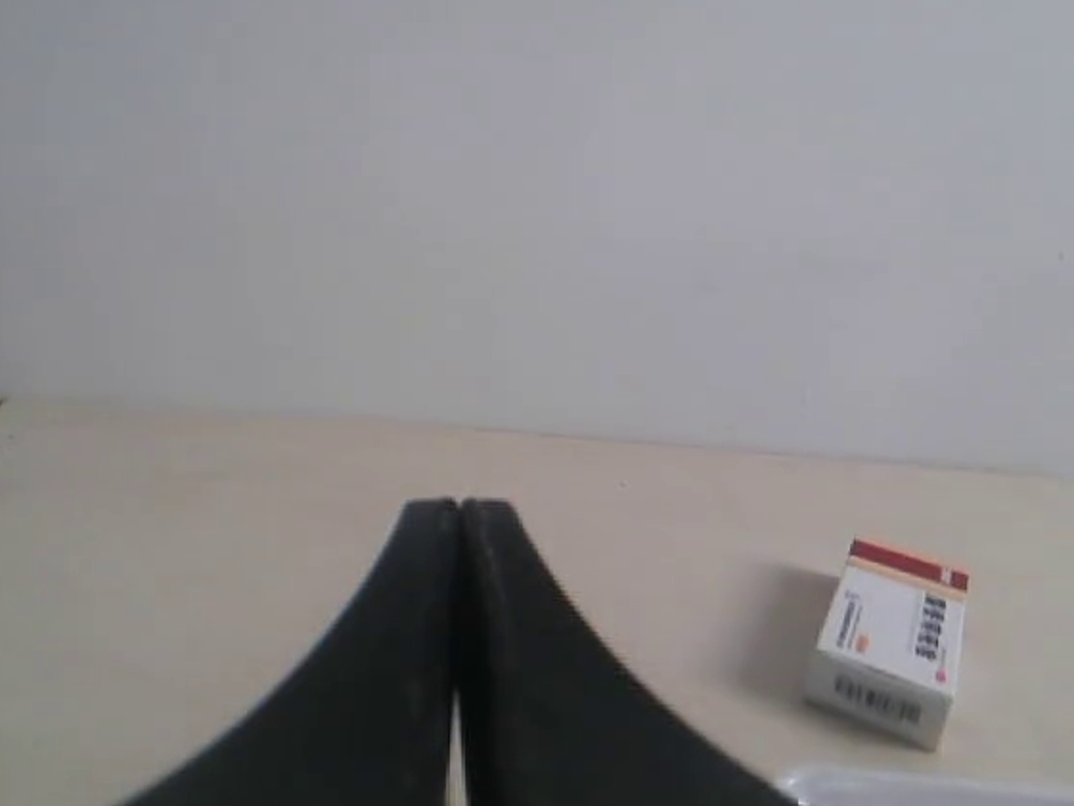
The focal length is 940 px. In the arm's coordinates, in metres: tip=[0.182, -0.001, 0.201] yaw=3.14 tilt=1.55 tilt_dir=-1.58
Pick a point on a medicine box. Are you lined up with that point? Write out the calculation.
Medicine box: pixel (895, 644)
Going straight down, the gripper lands: below the picture
Offset right in the picture ≈ 0.218 m
Offset up in the picture ≈ 0.262 m
Picture right, in the arm's axes = (cos(yaw), sin(yaw)) = (cos(3.14), sin(3.14)) = (-1.000, 0.002)
Picture up, in the arm's axes = (-sin(yaw), cos(yaw)) = (-0.002, -1.000)
Move = offset right × picture right + offset up × picture up = 0.218 × (-1.000, 0.002) + 0.262 × (-0.002, -1.000) = (-0.219, -0.262) m
Target = tip + move = (0.182, -0.001) + (-0.219, -0.262) = (-0.037, -0.263) m
Length of the move = √((-0.219)² + (-0.262)²) = 0.341 m
Lined up (within 0.02 m)? 0.341 ≥ 0.02, so no
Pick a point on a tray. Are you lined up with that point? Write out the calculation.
Tray: pixel (921, 793)
Going straight down, the gripper lands: below the picture
Offset right in the picture ≈ 0.204 m
Offset up in the picture ≈ 0.194 m
Picture right, in the arm's axes = (cos(yaw), sin(yaw)) = (cos(3.14), sin(3.14)) = (-1.000, 0.002)
Picture up, in the arm's axes = (-sin(yaw), cos(yaw)) = (-0.002, -1.000)
Move = offset right × picture right + offset up × picture up = 0.204 × (-1.000, 0.002) + 0.194 × (-0.002, -1.000) = (-0.204, -0.194) m
Target = tip + move = (0.182, -0.001) + (-0.204, -0.194) = (-0.022, -0.195) m
Length of the move = √((-0.204)² + (-0.194)²) = 0.282 m
Lined up (within 0.02 m)? 0.282 ≥ 0.02, so no
